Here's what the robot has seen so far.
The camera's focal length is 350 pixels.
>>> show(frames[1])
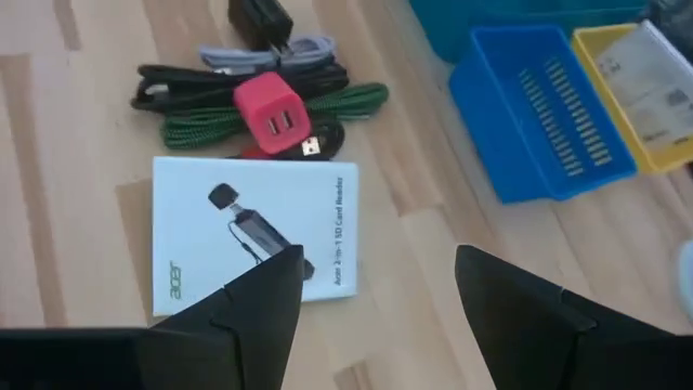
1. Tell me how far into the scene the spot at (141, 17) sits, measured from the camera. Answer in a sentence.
The depth of the spot at (141, 17) is 254 mm.
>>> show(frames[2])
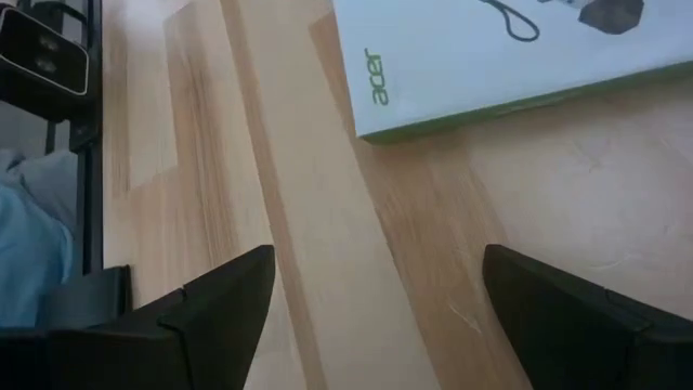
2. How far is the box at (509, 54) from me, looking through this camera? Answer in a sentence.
Looking through the camera, the box at (509, 54) is about 106 mm away.
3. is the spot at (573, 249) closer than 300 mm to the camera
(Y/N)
Y
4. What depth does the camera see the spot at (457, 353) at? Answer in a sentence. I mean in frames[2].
Measured from the camera, the spot at (457, 353) is 108 mm away.
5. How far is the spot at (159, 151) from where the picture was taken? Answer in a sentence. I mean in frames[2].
Seen from the camera, the spot at (159, 151) lies at a depth of 186 mm.
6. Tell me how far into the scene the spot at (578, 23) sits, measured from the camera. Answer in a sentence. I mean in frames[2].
The scene depth at the spot at (578, 23) is 101 mm.
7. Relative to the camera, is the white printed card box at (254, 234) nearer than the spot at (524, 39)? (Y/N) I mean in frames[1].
Y
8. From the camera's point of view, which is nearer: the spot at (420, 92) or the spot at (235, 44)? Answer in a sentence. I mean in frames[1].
From the camera's viewpoint, the closer of the spot at (420, 92) and the spot at (235, 44) is the spot at (235, 44).
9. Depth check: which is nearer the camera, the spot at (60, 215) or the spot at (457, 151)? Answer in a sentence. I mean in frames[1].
Of the spot at (457, 151) and the spot at (60, 215), the one nearer the lens is the spot at (60, 215).
